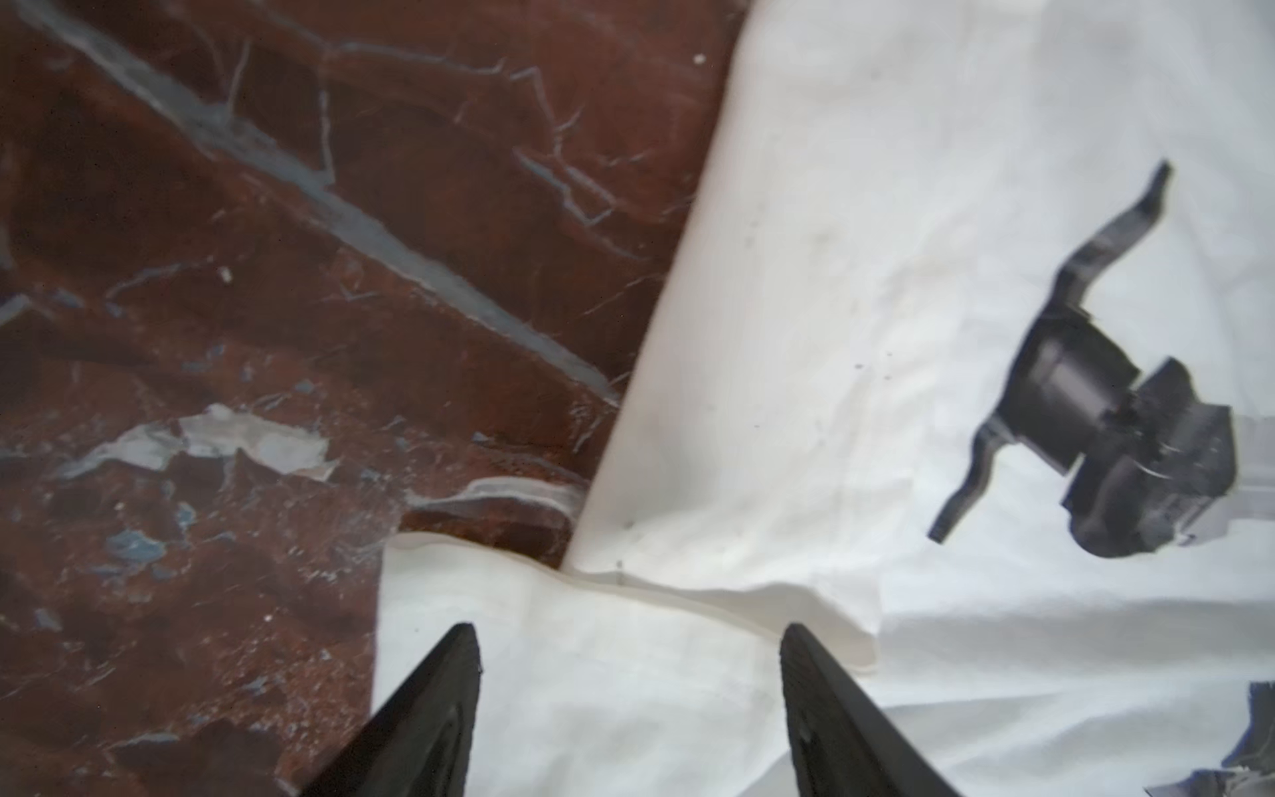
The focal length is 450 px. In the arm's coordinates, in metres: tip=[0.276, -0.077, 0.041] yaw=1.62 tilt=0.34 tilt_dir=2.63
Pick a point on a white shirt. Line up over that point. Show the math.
White shirt: at (829, 311)
Going straight down, the gripper lands at: (609, 571)
Offset right in the image: about 0.059 m
Offset up in the image: about 0.066 m
Image right, in the arm's axes = (cos(yaw), sin(yaw)) = (cos(1.62), sin(1.62)) = (-0.049, 0.999)
Image up, in the arm's axes = (-sin(yaw), cos(yaw)) = (-0.999, -0.049)
Move = offset right * image right + offset up * image up = 0.059 * (-0.049, 0.999) + 0.066 * (-0.999, -0.049) = (-0.069, 0.056) m
Goal = tip + move = (0.276, -0.077) + (-0.069, 0.056) = (0.207, -0.021) m
Distance to move = sqrt((-0.069)^2 + 0.056^2) = 0.089 m
Already lined up (within 0.02 m)? 0.089 >= 0.02, so no
